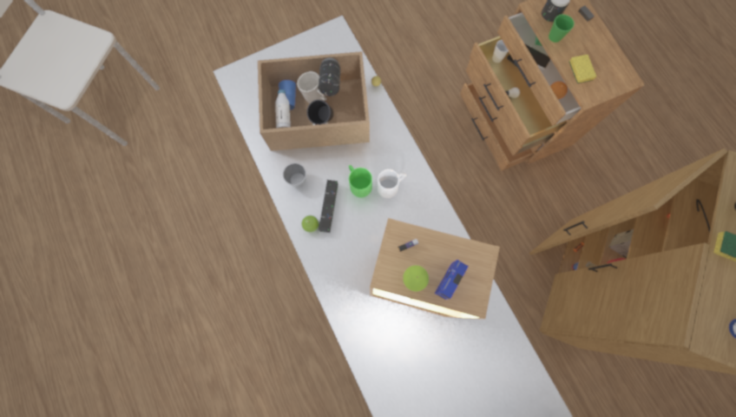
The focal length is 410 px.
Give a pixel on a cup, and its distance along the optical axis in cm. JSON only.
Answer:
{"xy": [319, 112], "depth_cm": 156.2}

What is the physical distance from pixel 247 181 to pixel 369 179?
0.965 metres

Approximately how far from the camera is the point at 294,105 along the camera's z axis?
1654 millimetres

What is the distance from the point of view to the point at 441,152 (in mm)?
2321

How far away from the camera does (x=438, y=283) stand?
0.980m

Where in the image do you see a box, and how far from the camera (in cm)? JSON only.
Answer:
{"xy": [451, 280], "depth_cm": 91.0}

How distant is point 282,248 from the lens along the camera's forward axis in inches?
86.31

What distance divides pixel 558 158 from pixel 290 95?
1.543 meters

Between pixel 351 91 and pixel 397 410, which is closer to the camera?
pixel 397 410

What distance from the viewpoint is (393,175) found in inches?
60.98

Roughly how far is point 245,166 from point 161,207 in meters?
0.500

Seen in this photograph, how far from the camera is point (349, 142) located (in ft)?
5.383

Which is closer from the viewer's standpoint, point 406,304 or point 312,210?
point 406,304

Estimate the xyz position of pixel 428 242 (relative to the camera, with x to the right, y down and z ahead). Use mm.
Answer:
(148, 84, 1004)

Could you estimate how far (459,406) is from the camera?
4.629 ft

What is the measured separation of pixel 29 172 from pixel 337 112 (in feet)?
6.206

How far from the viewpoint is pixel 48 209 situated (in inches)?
88.77

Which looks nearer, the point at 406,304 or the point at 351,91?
the point at 406,304

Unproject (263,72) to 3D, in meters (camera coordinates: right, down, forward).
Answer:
(-0.404, -0.525, 1.587)

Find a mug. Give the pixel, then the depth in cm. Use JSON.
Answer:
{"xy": [389, 182], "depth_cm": 160.6}
